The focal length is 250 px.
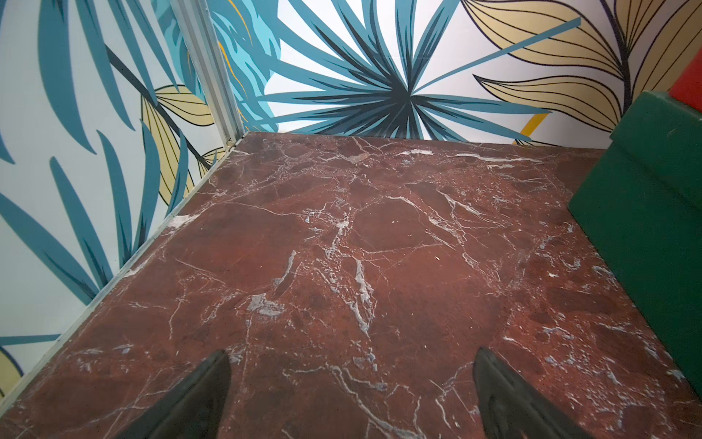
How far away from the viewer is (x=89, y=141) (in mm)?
252

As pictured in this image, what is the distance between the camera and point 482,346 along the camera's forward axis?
0.598 ft

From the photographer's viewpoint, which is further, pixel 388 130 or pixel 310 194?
pixel 388 130

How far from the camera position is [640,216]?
20.3cm

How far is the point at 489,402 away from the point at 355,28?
0.414 m

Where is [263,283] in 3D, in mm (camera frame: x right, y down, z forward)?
(-78, 55, 221)

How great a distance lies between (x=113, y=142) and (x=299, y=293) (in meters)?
0.271

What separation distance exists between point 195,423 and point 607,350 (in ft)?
0.854

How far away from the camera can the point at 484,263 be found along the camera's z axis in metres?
0.233

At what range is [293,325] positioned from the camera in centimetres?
19.5

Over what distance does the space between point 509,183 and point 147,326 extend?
40.6cm

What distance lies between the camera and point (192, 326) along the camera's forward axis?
0.195m

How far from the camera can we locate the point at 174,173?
364 mm

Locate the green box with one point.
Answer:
[645,212]

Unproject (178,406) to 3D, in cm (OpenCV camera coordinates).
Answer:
(-4.7, 4.8, 6.7)

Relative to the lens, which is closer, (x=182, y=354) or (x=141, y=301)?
(x=182, y=354)

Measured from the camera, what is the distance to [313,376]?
17.0 cm
